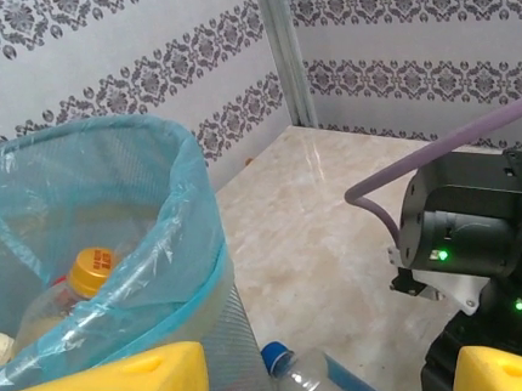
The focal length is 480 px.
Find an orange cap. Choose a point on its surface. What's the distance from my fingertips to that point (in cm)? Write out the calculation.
Where the fingertips would meet: at (331, 368), depth: about 9.4 cm
Orange cap: at (94, 264), depth: about 30.0 cm
Ahead = object depth - fingertip depth = 30.0 - 9.4 = 20.6 cm
Right of the fingertips: about -14.8 cm
Down from the fingertips: about 1.0 cm
Straight-line distance = sqrt(ahead^2 + right^2 + down^2) = sqrt(20.6^2 + (-14.8)^2 + 1.0^2) = 25.4 cm
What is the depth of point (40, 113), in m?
0.550
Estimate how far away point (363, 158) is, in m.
0.773
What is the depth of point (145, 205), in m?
0.400
